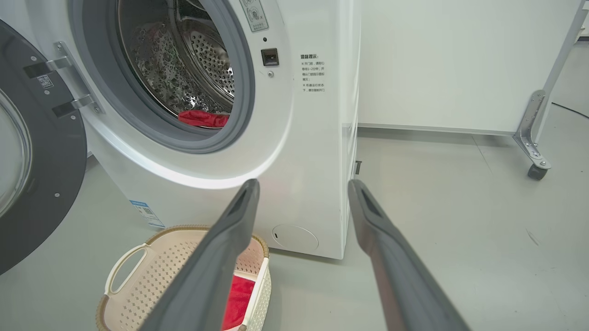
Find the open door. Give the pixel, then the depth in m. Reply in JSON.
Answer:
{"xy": [45, 183], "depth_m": 0.358}

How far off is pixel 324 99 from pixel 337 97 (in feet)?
0.052

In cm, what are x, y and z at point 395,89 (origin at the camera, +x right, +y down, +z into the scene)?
(35.8, -25.8, 78.0)

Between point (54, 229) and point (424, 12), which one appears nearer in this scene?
point (54, 229)

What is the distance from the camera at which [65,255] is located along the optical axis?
629mm

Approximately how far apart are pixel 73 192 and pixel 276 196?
0.375 metres

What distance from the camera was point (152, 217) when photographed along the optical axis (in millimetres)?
610

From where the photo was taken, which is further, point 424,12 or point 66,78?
point 424,12

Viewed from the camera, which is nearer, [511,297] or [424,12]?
[511,297]

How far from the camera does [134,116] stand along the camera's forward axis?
419 mm

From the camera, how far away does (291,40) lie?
251mm

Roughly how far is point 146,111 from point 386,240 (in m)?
0.512

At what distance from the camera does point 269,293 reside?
442 millimetres

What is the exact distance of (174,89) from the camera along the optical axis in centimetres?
62.0

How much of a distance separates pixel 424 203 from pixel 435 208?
0.099 ft

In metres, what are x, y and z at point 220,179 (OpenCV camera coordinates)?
(-0.146, 0.031, 0.453)

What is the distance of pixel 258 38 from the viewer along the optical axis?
0.907 feet

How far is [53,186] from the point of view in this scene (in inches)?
14.51
